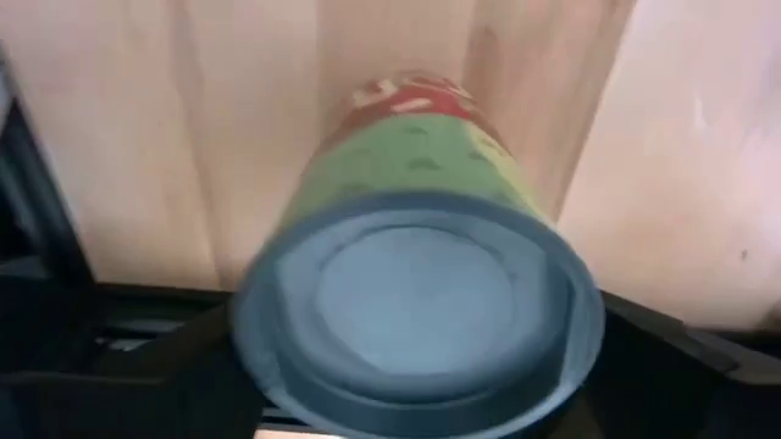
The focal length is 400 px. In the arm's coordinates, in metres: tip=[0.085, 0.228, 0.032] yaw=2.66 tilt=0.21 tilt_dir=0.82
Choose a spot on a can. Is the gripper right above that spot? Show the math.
Can: pixel (419, 310)
Spot straight below the gripper: (426, 291)
Gap right in the image ≈ -0.003 m
Gap up in the image ≈ 0.016 m, ignoring height (the point only appears below the landing spot because of the viewpoint)
Image right, in the arm's axes = (cos(yaw), sin(yaw)) = (cos(2.66), sin(2.66)) = (-0.886, 0.463)
Image up, in the arm's axes = (-sin(yaw), cos(yaw)) = (-0.463, -0.886)
Move = gap right × image right + gap up × image up = -0.003 × (-0.886, 0.463) + 0.016 × (-0.463, -0.886) = (-0.005, -0.016) m
Goal = tip + move = (0.085, 0.228) + (-0.005, -0.016) = (0.080, 0.212) m
Distance to move = √((-0.005)² + (-0.016)²) = 0.017 m
Lined up (within 0.02 m)? 0.017 < 0.02, so yes
